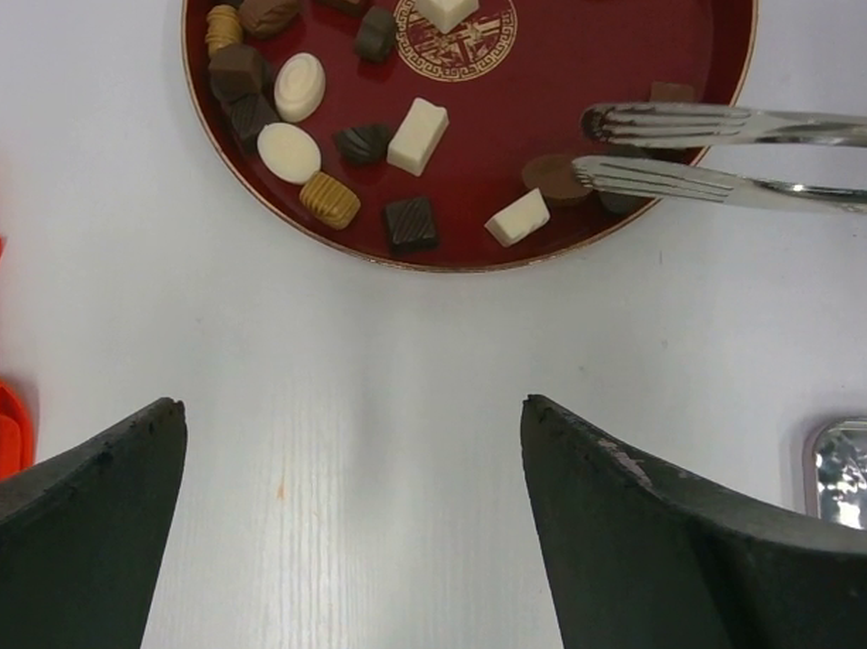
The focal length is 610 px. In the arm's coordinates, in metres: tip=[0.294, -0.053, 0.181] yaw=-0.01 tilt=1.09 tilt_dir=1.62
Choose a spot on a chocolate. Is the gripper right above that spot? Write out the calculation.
Chocolate: at (364, 140)
Spot straight below the gripper: (391, 435)
Offset right in the picture: about -0.009 m
Offset up in the picture: about 0.150 m
Picture right, in the arm's axes = (cos(yaw), sin(yaw)) = (cos(-0.01), sin(-0.01)) = (1.000, -0.010)
Picture up, in the arm's axes = (-sin(yaw), cos(yaw)) = (0.010, 1.000)
Move = offset right * picture right + offset up * picture up = -0.009 * (1.000, -0.010) + 0.150 * (0.010, 1.000) = (-0.007, 0.150) m
Goal = tip + move = (0.294, -0.053) + (-0.007, 0.150) = (0.287, 0.097) m
Length of the move = sqrt((-0.007)^2 + 0.150^2) = 0.150 m
Lined up (within 0.02 m)? 0.150 >= 0.02, so no
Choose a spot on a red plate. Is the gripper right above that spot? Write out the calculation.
Red plate: at (559, 51)
Spot straight below the gripper: (391, 435)
Offset right in the picture: about 0.097 m
Offset up in the picture: about 0.208 m
Picture right, in the arm's axes = (cos(yaw), sin(yaw)) = (cos(-0.01), sin(-0.01)) = (1.000, -0.010)
Picture up, in the arm's axes = (-sin(yaw), cos(yaw)) = (0.010, 1.000)
Move = offset right * picture right + offset up * picture up = 0.097 * (1.000, -0.010) + 0.208 * (0.010, 1.000) = (0.099, 0.207) m
Goal = tip + move = (0.294, -0.053) + (0.099, 0.207) = (0.393, 0.154) m
Length of the move = sqrt(0.099^2 + 0.207^2) = 0.229 m
Lined up (within 0.02 m)? 0.229 >= 0.02, so no
